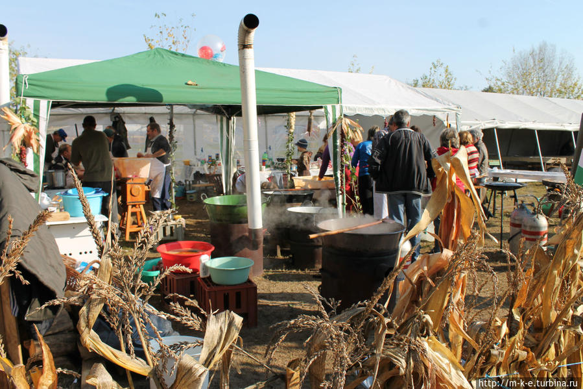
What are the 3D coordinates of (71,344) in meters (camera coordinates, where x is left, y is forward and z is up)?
(1.59, 2.96, -1.08)

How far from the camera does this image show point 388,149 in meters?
5.21

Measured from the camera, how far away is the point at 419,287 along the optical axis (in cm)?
175

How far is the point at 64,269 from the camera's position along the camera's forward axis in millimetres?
2459

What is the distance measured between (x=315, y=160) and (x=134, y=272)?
43.5 ft

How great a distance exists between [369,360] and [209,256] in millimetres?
3169

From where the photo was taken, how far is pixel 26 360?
2.55 meters

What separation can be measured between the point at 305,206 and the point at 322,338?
15.1ft

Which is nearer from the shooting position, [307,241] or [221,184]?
[307,241]

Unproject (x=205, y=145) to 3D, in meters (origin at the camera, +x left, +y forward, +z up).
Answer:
(3.38, 16.22, 1.92)

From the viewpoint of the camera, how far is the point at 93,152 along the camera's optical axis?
6.87 m

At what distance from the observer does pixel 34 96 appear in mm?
4715

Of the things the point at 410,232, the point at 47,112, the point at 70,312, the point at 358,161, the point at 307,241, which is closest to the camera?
the point at 410,232

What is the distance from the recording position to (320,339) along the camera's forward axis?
1.33m

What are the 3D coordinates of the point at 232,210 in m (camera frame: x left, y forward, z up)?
(0.76, 5.27, -0.20)

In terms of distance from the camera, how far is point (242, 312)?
155 inches

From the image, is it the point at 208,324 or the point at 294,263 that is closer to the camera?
the point at 208,324

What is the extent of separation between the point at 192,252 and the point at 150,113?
1087 centimetres

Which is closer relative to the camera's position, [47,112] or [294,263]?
[47,112]

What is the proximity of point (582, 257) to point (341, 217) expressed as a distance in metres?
4.07

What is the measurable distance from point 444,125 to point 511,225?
29.1 feet

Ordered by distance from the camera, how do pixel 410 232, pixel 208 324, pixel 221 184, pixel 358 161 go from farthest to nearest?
1. pixel 221 184
2. pixel 358 161
3. pixel 410 232
4. pixel 208 324

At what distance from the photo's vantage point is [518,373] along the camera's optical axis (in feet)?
5.74
